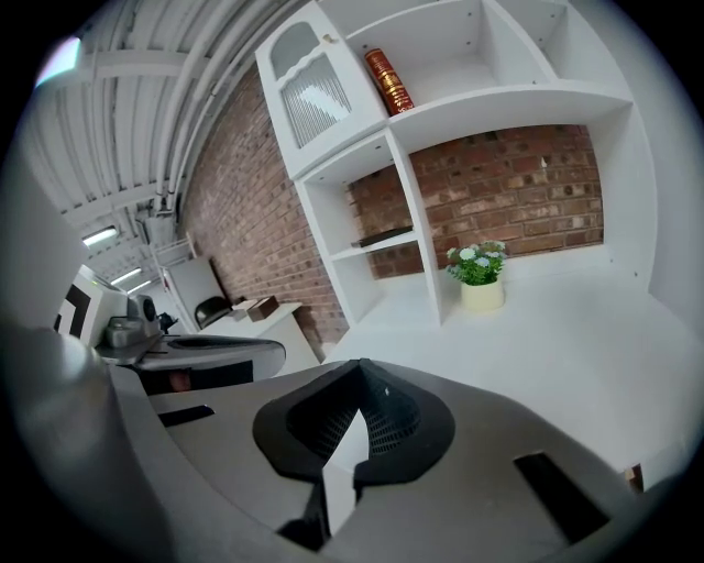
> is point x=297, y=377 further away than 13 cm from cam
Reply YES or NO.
NO
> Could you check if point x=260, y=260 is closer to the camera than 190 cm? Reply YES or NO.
YES
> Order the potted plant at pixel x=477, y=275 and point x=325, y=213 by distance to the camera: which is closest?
potted plant at pixel x=477, y=275
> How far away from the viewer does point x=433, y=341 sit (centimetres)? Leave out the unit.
36.9
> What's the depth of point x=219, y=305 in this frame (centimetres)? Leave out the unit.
172.5
